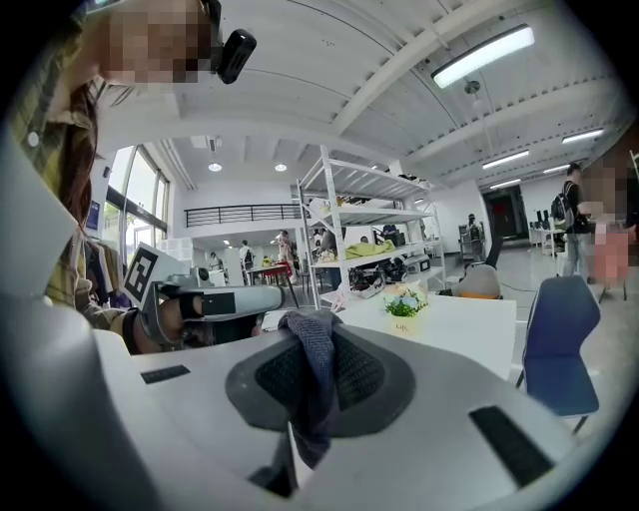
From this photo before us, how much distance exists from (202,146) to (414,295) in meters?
6.910

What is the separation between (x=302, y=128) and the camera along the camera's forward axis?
160.5 centimetres

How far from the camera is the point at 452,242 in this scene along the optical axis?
451.1 centimetres

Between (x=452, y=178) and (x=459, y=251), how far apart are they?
2546 millimetres

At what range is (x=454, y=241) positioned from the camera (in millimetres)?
4446

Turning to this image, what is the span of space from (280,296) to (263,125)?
2120 millimetres

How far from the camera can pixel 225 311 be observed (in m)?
0.122

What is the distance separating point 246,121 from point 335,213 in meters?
1.570

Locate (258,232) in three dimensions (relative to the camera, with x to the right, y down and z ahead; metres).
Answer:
(-3.180, -0.908, 6.859)

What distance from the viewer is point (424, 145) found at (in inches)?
91.69

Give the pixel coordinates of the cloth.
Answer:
(312, 362)

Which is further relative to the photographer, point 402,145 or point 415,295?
point 402,145

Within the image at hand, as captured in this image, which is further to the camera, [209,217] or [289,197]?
[289,197]

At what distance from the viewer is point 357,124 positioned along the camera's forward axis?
6.049ft

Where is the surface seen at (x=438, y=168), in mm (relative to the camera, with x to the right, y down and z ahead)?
(3151, -2283, 3253)

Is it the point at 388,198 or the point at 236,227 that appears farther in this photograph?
the point at 236,227

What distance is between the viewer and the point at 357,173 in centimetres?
139.6

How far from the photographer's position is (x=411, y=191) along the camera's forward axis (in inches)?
82.48
